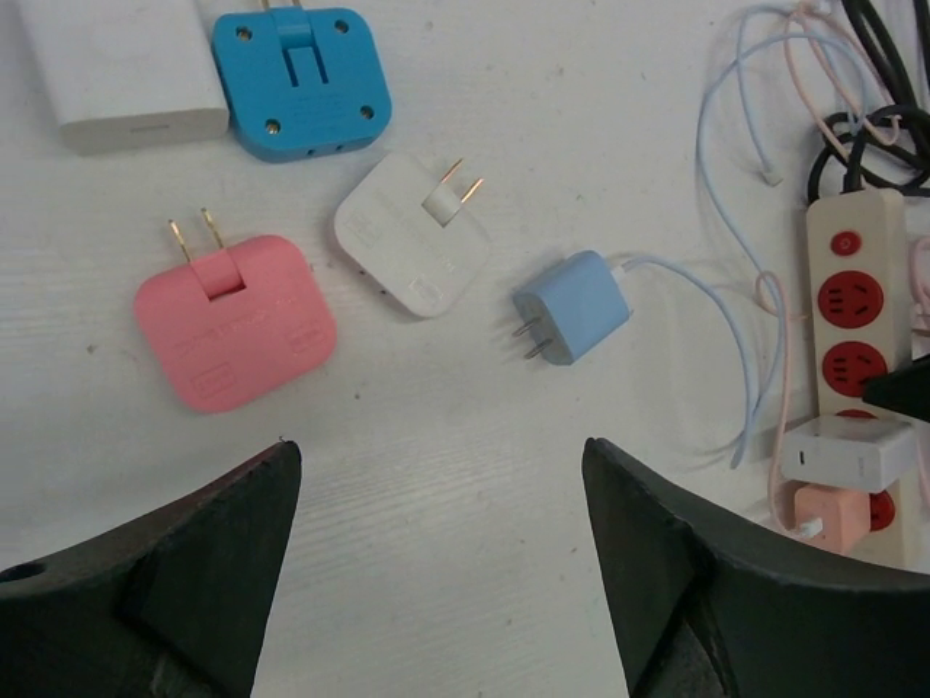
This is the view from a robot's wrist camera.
Operator: Seen through the back of a slide of this image, which side holds the pink adapter at column 237, row 320, left or right?
Robot: right
Operator: With y growing downward, would a filter keeping objects whose y is greater than the y of the blue adapter at column 301, row 76 keep the pink adapter at column 237, row 320?
Robot: yes
Operator: To line the white plug adapter at column 837, row 451 up horizontally with the blue adapter at column 301, row 76 in the image, which way should it not slide, right or left?
Robot: right
Operator: If someone said the camera shows the blue adapter at column 301, row 76 on the gripper's left, would you agree or disagree?
Robot: agree
Operator: If this scene were split into depth-ordered layers for compositing, would the layer for the white plug adapter at column 837, row 451 sit below the layer for the pink adapter at column 237, row 320?
Robot: yes
Operator: Would the white plug adapter at column 837, row 451 need a longer hook than the pink adapter at column 237, row 320 to pull it in to the camera?
Robot: yes
